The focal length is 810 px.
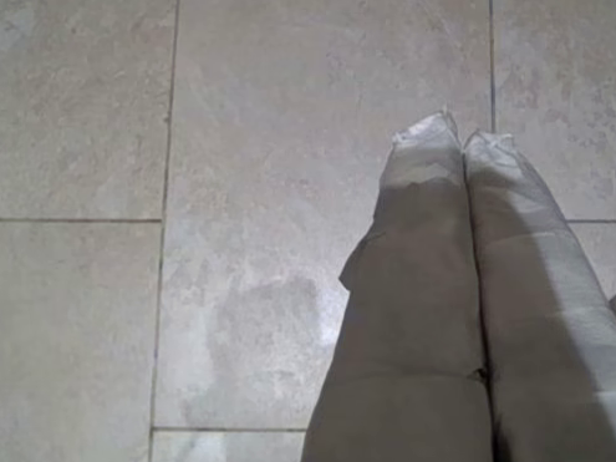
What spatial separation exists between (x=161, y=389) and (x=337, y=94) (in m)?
0.36

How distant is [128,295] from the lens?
0.87 metres

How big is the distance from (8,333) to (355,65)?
465 mm

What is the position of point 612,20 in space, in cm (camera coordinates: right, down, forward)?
(33.2, -23.0, 84.0)

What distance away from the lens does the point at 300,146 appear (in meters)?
0.87

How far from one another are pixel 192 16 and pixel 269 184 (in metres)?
0.21

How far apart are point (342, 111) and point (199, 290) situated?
9.56 inches

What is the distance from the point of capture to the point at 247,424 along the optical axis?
0.83 m

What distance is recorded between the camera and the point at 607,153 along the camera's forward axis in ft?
2.69

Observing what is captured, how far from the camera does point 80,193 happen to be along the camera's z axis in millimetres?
893

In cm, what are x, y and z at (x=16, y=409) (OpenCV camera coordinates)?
(-30.0, 18.3, 87.5)

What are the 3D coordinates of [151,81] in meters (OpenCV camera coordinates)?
(-0.171, -0.166, 0.897)

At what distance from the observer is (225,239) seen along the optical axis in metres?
0.86

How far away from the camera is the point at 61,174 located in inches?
35.35

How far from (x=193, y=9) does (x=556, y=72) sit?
0.41 metres

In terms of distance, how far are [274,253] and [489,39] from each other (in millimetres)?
328

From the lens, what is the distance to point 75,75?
35.73 inches

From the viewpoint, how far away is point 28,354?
88.1 cm
